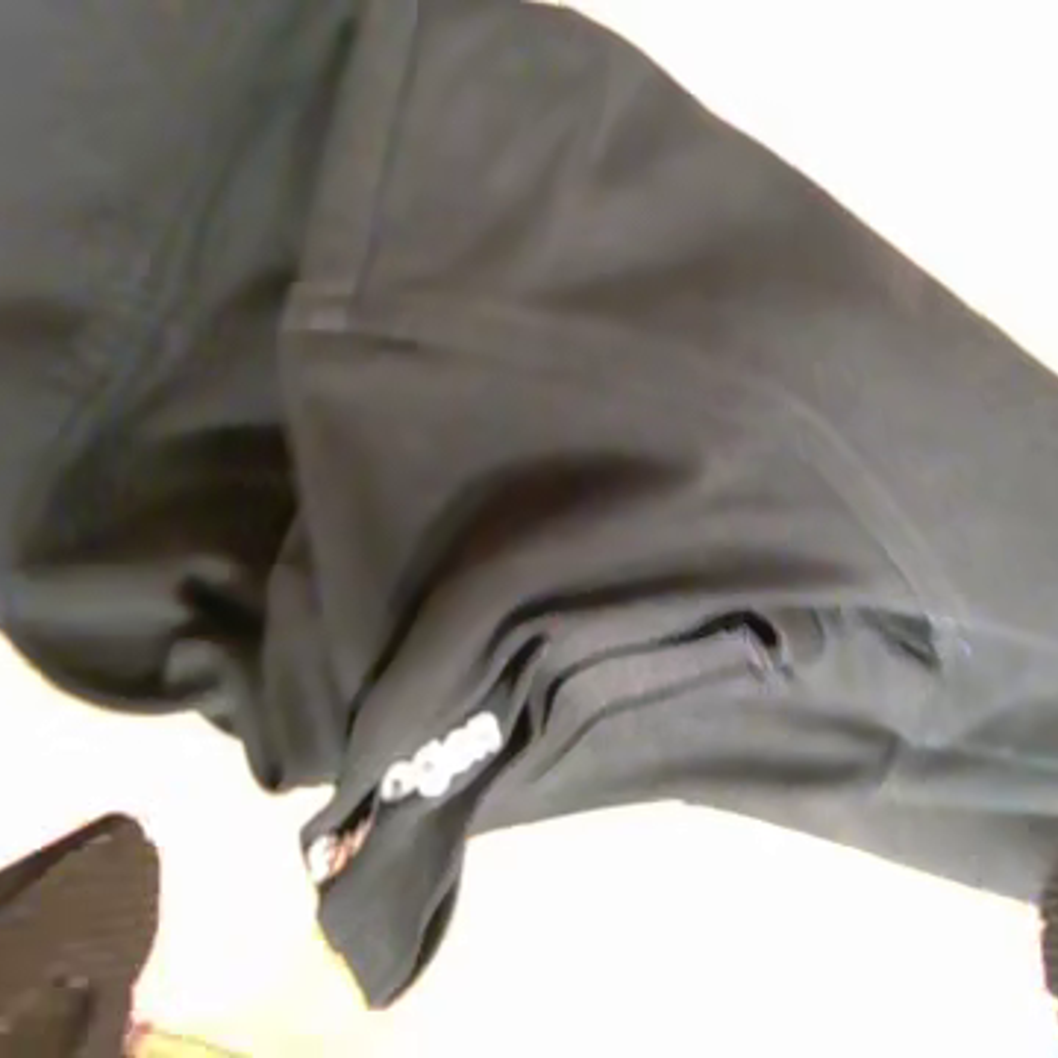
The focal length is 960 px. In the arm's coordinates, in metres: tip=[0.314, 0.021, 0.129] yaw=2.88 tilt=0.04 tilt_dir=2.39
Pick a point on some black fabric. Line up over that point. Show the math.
Black fabric: pixel (615, 415)
Going straight down, the gripper lands at: (587, 429)
Gap right in the image ≈ 0.006 m
Gap up in the image ≈ 0.004 m
Image right, in the arm's axes = (cos(yaw), sin(yaw)) = (cos(2.88), sin(2.88)) = (-0.966, 0.259)
Image up, in the arm's axes = (-sin(yaw), cos(yaw)) = (-0.259, -0.966)
Move = gap right × image right + gap up × image up = 0.006 × (-0.966, 0.259) + 0.004 × (-0.259, -0.966) = (-0.007, -0.002) m
New position = tip + move = (0.314, 0.021) + (-0.007, -0.002) = (0.307, 0.019) m
Length of the move = √((-0.007)² + (-0.002)²) = 0.007 m
Lined up before moving (within 0.02 m)? 0.007 < 0.02, so yes
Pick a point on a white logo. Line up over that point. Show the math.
White logo: pixel (465, 747)
Going straight down, the gripper lands at: (587, 429)
Gap right in the image ≈ -0.027 m
Gap up in the image ≈ -0.062 m
Image right, in the arm's axes = (cos(yaw), sin(yaw)) = (cos(2.88), sin(2.88)) = (-0.966, 0.259)
Image up, in the arm's axes = (-sin(yaw), cos(yaw)) = (-0.259, -0.966)
Move = gap right × image right + gap up × image up = -0.027 × (-0.966, 0.259) + (-0.062) × (-0.259, -0.966) = (0.042, 0.053) m
New position = tip + move = (0.314, 0.021) + (0.042, 0.053) = (0.356, 0.074) m
Length of the move = √(0.042² + 0.053²) = 0.068 m
Lined up before moving (within 0.02 m)? 0.068 ≥ 0.02, so no
